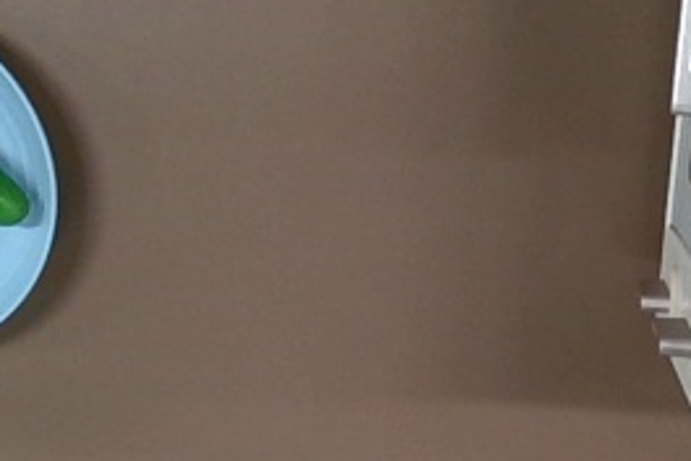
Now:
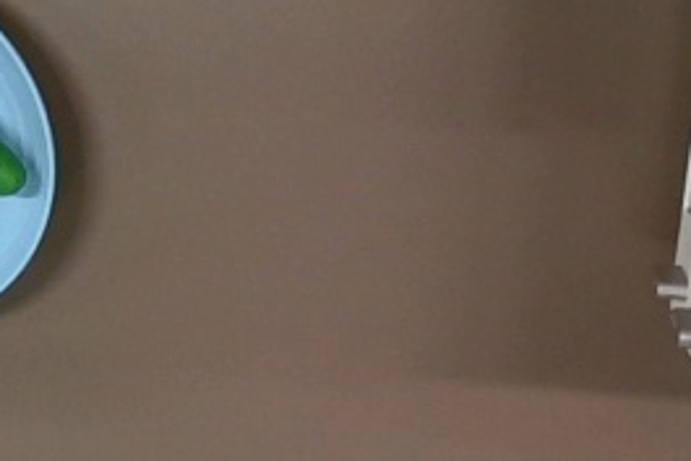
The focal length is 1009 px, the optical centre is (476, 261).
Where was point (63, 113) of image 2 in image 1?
[65, 145]
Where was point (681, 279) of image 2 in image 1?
[664, 292]
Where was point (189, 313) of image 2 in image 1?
[188, 338]
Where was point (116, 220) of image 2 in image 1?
[116, 247]
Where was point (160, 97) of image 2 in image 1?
[158, 128]
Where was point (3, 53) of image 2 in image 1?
[7, 88]
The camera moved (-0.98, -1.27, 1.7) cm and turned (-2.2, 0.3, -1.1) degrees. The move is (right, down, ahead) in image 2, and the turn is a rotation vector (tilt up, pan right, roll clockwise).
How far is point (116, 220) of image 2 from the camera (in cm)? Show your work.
Same point in image 1: (116, 247)
Lens distortion: small
Corrected for the turn = (116, 247) rotated by (2.2, -0.3, 1.1) degrees = (110, 201)
Parallax in y = 201 - 220 = -19 px
Pixels from centre = 201 - 261 = -60 px
Depth = (focal length · move down - pixels from centre · move ahead) / parallax = (1009 · (-1.27) - (-60) · 1.7) / (-19) = (-1281.43 - (-102)) / (-19) = -1179.43 / (-19) = 62.1 cm
